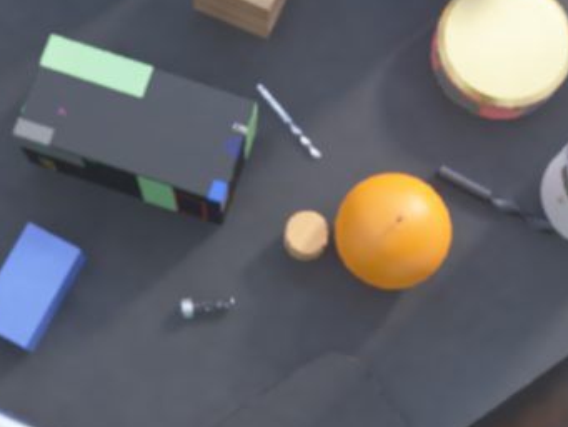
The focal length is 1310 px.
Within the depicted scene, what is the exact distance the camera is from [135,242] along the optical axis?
81.5 cm

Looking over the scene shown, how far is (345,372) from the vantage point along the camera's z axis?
792 millimetres

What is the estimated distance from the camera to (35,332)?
779mm

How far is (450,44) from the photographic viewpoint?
81.2cm

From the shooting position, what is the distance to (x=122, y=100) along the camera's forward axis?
0.763m

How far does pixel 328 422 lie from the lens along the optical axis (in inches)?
30.94

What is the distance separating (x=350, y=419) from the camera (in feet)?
2.581
